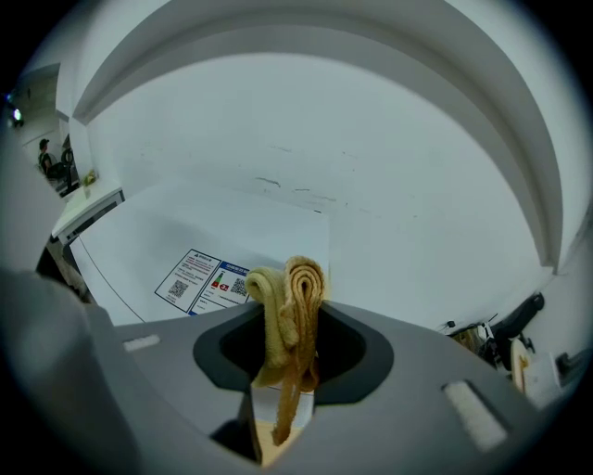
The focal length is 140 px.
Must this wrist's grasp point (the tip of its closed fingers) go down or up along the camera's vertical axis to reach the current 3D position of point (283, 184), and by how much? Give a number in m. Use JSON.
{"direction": "up", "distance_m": 0.198}

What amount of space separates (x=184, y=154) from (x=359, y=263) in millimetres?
756

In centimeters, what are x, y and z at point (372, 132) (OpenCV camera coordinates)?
(18.6, -24.5, 26.7)

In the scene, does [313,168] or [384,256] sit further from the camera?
[384,256]

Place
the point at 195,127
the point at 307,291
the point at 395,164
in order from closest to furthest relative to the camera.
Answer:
the point at 307,291, the point at 395,164, the point at 195,127

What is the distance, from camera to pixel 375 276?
1.678 ft

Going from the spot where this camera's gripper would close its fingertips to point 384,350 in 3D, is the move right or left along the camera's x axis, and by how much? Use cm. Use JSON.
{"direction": "right", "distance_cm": 4.4}

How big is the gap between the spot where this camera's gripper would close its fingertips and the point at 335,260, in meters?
0.432

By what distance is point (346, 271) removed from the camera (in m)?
0.526

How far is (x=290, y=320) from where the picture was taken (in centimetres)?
8.2

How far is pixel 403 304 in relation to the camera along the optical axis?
57.9cm

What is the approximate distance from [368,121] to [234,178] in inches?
15.96

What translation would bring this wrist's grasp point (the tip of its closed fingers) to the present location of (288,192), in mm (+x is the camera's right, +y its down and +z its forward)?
(-13, -176, 295)

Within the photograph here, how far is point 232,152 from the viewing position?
14.28 inches

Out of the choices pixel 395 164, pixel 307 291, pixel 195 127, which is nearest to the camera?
pixel 307 291

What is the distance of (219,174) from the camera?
16.14 inches

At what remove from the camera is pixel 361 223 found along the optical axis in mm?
404

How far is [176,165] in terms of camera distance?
0.415 metres

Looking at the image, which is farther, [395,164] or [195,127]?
[195,127]

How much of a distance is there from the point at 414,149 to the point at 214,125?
1.833ft

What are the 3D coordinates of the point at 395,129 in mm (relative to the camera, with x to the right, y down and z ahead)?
(240, -252, 247)

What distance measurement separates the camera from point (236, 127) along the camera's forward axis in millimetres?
320

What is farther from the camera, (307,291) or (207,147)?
(207,147)

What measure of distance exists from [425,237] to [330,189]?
369mm

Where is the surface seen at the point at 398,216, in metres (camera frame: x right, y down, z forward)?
(0.311, -0.053, 0.363)

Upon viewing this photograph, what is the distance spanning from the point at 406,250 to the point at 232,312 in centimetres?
54.7

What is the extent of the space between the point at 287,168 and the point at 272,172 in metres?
0.045
